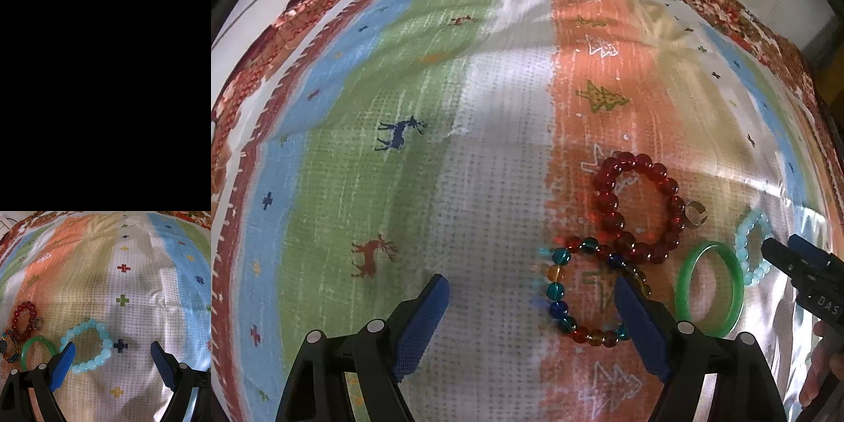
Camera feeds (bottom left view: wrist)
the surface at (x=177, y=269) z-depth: 14.6 centimetres.
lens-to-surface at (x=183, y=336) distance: 11.6 centimetres.
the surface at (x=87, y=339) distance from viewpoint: 13.4 centimetres.
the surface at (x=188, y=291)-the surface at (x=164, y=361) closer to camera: The surface at (x=164, y=361).
